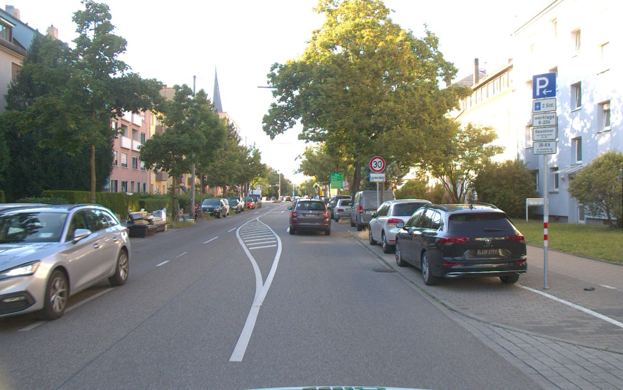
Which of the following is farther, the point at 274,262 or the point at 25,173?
the point at 25,173

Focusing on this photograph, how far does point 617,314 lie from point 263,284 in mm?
5469

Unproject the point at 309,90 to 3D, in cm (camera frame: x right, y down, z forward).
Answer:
(-36, -483, 2622)

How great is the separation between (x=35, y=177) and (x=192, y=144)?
9.92 metres

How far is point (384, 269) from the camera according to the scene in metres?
12.3

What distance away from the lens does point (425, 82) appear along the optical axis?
91.2 ft

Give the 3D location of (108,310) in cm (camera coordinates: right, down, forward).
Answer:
(-284, 155, 718)

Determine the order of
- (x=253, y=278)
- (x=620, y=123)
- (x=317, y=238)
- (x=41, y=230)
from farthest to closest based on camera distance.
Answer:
(x=620, y=123)
(x=317, y=238)
(x=253, y=278)
(x=41, y=230)

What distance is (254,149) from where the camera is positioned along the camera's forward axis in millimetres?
61778

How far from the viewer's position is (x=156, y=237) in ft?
72.1

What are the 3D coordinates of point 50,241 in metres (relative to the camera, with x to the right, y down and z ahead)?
(-3.80, 0.67, 7.48)

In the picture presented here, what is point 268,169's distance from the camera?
252 feet

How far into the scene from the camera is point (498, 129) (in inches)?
1294

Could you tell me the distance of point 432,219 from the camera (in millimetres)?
10147

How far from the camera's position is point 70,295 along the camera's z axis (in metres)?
7.21

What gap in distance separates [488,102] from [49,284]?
1565 inches

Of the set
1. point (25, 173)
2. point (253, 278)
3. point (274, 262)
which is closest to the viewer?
point (253, 278)

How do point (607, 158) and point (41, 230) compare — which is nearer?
point (41, 230)

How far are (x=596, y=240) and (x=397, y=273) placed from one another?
8.26 meters

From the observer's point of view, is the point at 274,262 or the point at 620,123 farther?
the point at 620,123

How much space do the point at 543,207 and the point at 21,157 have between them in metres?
31.0

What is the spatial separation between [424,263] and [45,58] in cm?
1386

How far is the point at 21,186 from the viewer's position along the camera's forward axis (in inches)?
1167
